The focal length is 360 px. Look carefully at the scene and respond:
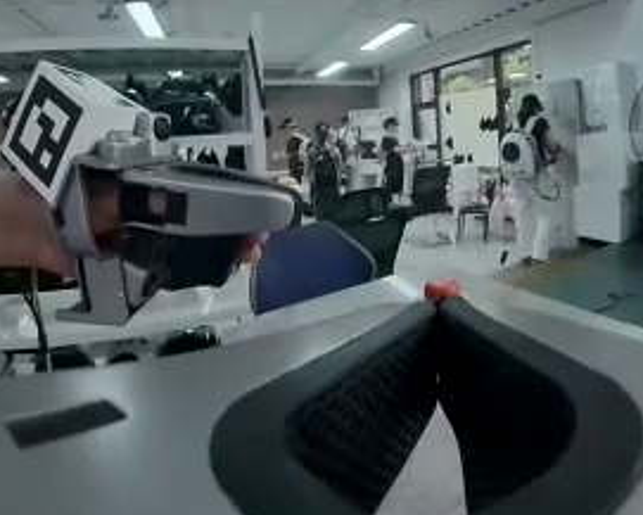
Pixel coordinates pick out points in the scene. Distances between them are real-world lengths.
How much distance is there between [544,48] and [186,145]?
12.827ft

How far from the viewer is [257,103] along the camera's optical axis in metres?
1.55

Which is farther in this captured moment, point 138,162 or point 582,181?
point 582,181

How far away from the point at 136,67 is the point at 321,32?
10.420ft

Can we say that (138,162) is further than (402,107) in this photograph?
No

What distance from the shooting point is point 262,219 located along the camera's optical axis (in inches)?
8.92

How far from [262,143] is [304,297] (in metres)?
0.75

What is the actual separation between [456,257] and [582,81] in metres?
2.25

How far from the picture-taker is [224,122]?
5.707ft

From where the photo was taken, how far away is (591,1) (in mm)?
2246

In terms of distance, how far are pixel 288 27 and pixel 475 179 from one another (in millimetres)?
3281

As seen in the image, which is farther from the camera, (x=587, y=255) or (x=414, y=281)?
(x=587, y=255)

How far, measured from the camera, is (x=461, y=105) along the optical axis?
4.75m

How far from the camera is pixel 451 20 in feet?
12.11

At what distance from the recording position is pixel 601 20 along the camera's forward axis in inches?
88.94

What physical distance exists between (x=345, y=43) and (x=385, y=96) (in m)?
1.35

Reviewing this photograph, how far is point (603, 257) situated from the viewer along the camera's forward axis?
244.6cm

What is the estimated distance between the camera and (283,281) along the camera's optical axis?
129.4 centimetres

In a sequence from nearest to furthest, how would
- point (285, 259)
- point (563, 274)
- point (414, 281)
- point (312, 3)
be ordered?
point (414, 281), point (285, 259), point (563, 274), point (312, 3)

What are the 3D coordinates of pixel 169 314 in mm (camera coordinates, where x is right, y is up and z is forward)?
(-722, -290, 1841)

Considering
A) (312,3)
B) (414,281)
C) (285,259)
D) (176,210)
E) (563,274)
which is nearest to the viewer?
(176,210)

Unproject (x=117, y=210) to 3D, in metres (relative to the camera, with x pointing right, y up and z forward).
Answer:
(-0.126, 0.022, 0.224)

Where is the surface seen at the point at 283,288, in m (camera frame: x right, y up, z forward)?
(-0.125, -0.103, 1.286)
